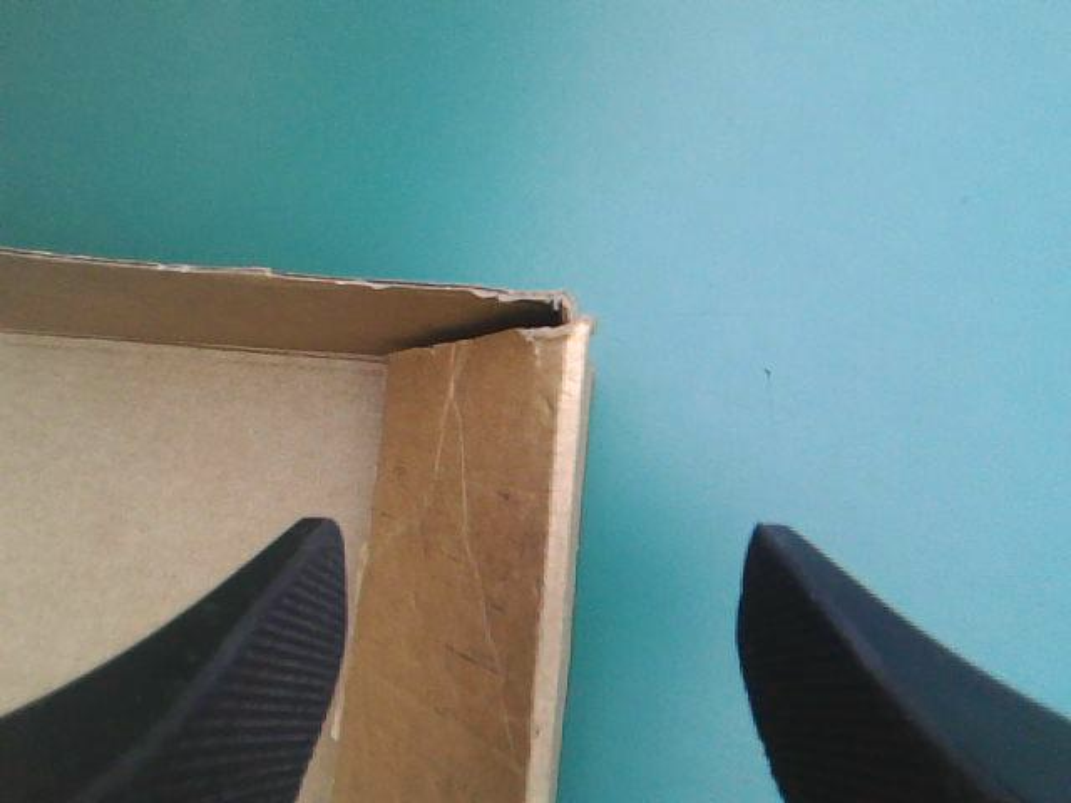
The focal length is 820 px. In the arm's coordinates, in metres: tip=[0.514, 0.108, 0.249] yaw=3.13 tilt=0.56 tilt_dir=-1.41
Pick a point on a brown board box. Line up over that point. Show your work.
Brown board box: at (191, 410)
Going straight down, the gripper lands at: (586, 548)
Offset right in the picture ~ -0.134 m
Offset up in the picture ~ 0.043 m
Picture right, in the arm's axes = (cos(yaw), sin(yaw)) = (cos(3.13), sin(3.13)) = (-1.000, 0.012)
Picture up, in the arm's axes = (-sin(yaw), cos(yaw)) = (-0.012, -1.000)
Move = offset right * picture right + offset up * picture up = -0.134 * (-1.000, 0.012) + 0.043 * (-0.012, -1.000) = (0.133, -0.045) m
New position = tip + move = (0.514, 0.108) + (0.133, -0.045) = (0.647, 0.063) m
Distance to move = sqrt(0.133**2 + (-0.045)**2) = 0.140 m
Lined up already (within 0.02 m)? 0.140 >= 0.02, so no
